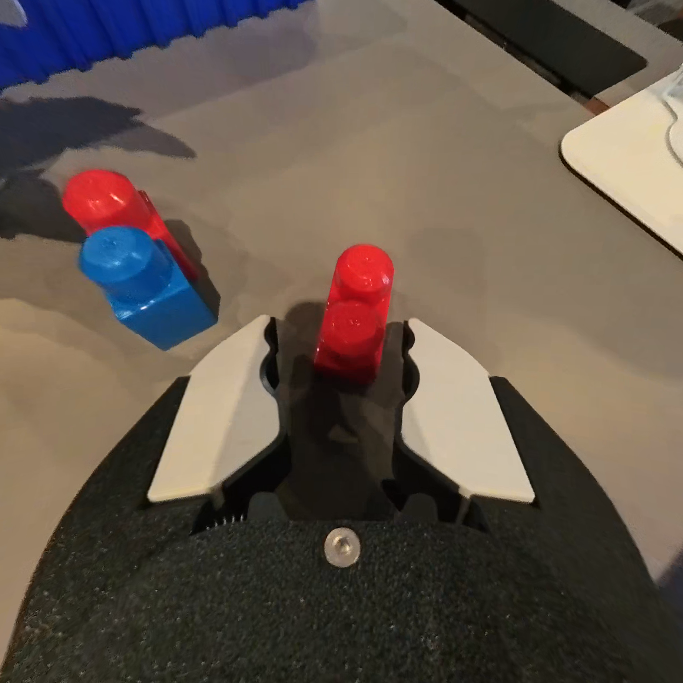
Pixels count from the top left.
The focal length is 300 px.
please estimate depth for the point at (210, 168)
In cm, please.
20.5 centimetres

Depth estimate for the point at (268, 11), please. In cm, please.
27.4 centimetres

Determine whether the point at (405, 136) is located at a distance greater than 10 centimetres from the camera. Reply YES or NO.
YES

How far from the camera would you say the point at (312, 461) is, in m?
0.141 metres

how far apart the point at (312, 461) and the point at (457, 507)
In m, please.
0.090 metres

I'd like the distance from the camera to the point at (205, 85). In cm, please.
23.6 centimetres

